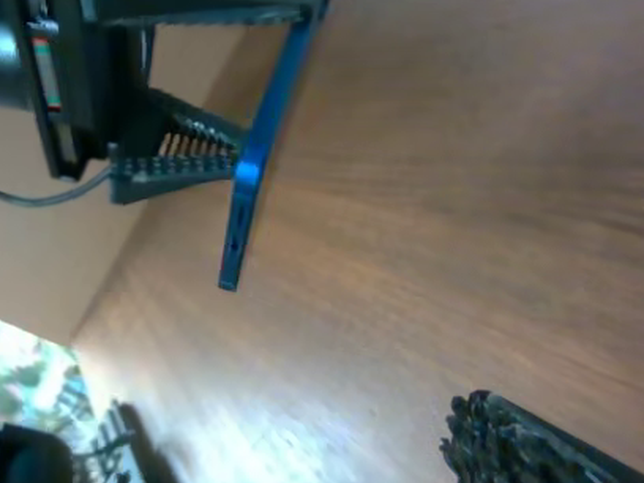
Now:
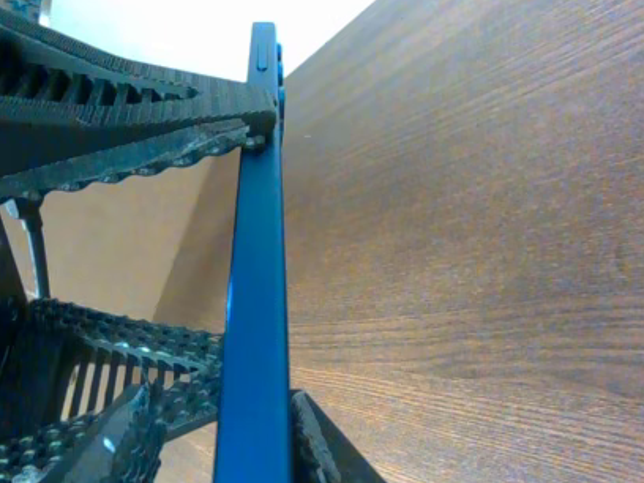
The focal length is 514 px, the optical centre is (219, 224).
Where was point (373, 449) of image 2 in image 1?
[357, 251]
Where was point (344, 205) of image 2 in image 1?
[379, 64]
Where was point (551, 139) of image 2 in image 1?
[566, 36]
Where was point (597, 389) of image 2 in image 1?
[525, 222]
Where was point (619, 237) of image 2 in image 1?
[581, 122]
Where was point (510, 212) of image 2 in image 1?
[513, 91]
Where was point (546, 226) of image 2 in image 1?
[535, 106]
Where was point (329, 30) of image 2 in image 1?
out of view
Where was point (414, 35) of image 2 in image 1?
out of view
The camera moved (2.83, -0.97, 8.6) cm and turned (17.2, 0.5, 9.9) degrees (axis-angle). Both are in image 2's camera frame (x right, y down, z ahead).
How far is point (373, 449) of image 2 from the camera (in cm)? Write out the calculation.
Same point in image 1: (357, 251)
Lens distortion: small
Without the rotation = (357, 251) rotated by (-17.2, -0.5, -9.9) degrees = (376, 386)
Shift in y = 386 - 449 = -63 px
Pixels from centre = 386 - 224 = 162 px
Depth = (focal length * move down - pixels from centre * move ahead) / shift = (514 * (-0.97) - 162 * 8.6) / (-63) = (-498.58 - 1393.2) / (-63) = -1891.78 / (-63) = 30.0 cm
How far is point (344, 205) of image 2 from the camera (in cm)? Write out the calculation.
Same point in image 1: (379, 64)
Lens distortion: small
Without the rotation = (379, 64) rotated by (-17.2, -0.5, -9.9) degrees = (351, 200)
Shift in x = 351 - 344 = 7 px, too small to triangulate
Depth ≈ 45.5 cm
